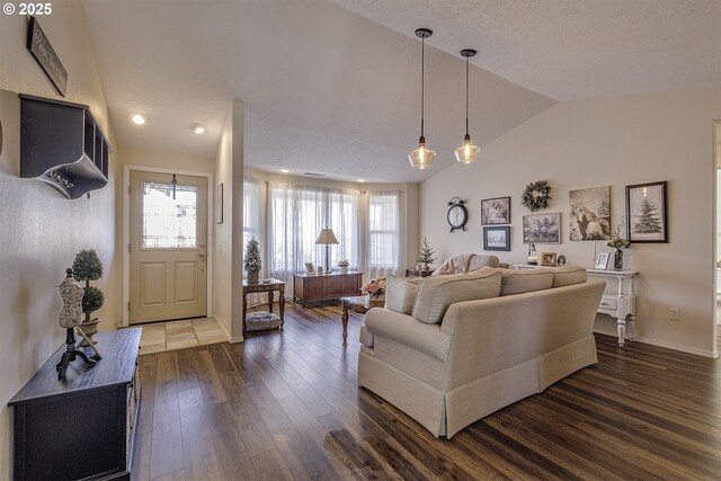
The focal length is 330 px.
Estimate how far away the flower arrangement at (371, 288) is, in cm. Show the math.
Endpoints: (361, 288), (385, 288)
Real span ≈ 28.1 cm
Apparent span = 385 − 361 = 24 px
Depth = focal length × real span / apparent span = 330 × 28.1 / 24 = 386.4 cm
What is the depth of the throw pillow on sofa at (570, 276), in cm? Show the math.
Endpoints: (553, 277), (587, 274)
Real span ≈ 29.9 cm
Apparent span = √((587 − 553)² + (277 − 274)²) = 34 px
Depth = focal length × real span / apparent span = 330 × 29.9 / 34 = 290.2 cm
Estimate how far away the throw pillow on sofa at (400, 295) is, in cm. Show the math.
Endpoints: (405, 277), (399, 313)
Real span ≈ 26.9 cm
Apparent span = √((405 − 399)² + (313 − 277)²) = 36 px
Depth = focal length × real span / apparent span = 330 × 26.9 / 36 = 246.6 cm
